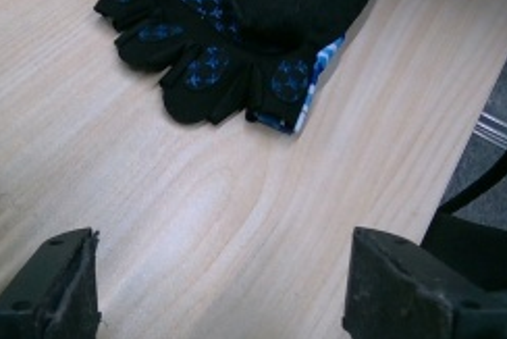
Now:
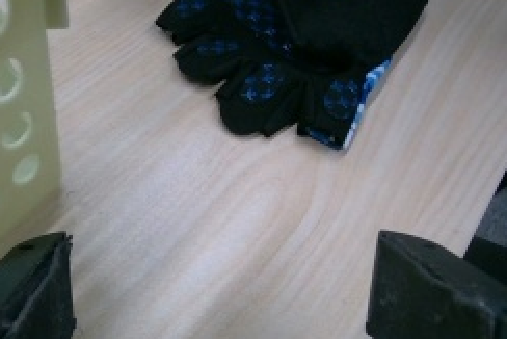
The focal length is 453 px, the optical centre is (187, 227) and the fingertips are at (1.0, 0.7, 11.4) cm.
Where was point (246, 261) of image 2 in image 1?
[192, 258]
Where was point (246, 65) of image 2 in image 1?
[189, 50]
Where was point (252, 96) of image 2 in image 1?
[196, 82]
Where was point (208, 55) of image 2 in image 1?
[150, 40]
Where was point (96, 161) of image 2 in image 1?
[31, 159]
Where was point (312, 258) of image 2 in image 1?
[263, 251]
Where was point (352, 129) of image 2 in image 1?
[303, 112]
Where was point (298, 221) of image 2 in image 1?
[248, 212]
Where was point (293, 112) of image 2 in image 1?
[241, 97]
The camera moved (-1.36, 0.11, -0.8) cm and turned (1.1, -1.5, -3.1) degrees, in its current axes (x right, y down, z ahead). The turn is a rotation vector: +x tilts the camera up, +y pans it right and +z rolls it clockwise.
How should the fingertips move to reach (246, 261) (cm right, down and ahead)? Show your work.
Match in image 1: (192, 258)
Lens distortion: small
Without the rotation = (192, 258) rotated by (-1.1, 1.5, 3.1) degrees = (202, 267)
Parallax in x = 202 − 246 = -44 px
Pixels from centre = 202 − 187 = 15 px
Depth = (focal length × move right − pixels from centre × move ahead) ÷ parallax = (453 × (-1.36) − 15 × (-0.8)) ÷ (-44) = (-616.08 − (-12)) ÷ (-44) = -604.08 ÷ (-44) = 13.7 cm
Right of the camera = (x − centre x) × depth ÷ focal length = (246 − 187) × 13.7 ÷ 453 = 1.8 cm
Down from the camera = (y − centre y) × depth ÷ focal length = (261 − 227) × 13.7 ÷ 453 = 1.0 cm
From the fingertips = (right, down, depth) − fingertips = (1.8, 1.0, 13.7) − (1.0, 0.7, 11.4) = (0.8, 0.3, 2.3) cm
If I closed now, would that point be between the fingertips? no
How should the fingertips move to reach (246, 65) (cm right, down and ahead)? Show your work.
Match in image 1: (189, 50)
Lens distortion: small
Without the rotation = (189, 50) rotated by (-1.1, 1.5, 3.1) degrees = (210, 61)
Parallax in x = 210 − 246 = -36 px
Pixels from centre = 210 − 187 = 23 px
Depth = (focal length × move right − pixels from centre × move ahead) ÷ parallax = (453 × (-1.36) − 23 × (-0.8)) ÷ (-36) = (-616.08 − (-18.4)) ÷ (-36) = -597.68 ÷ (-36) = 16.6 cm
Right of the camera = (x − centre x) × depth ÷ focal length = (246 − 187) × 16.6 ÷ 453 = 2.2 cm
Down from the camera = (y − centre y) × depth ÷ focal length = (65 − 227) × 16.6 ÷ 453 = -5.9 cm
From the fingertips = (right, down, depth) − fingertips = (2.2, -5.9, 16.6) − (1.0, 0.7, 11.4) = (1.2, -6.6, 5.2) cm
If I closed now, would that point be between the fingertips? no
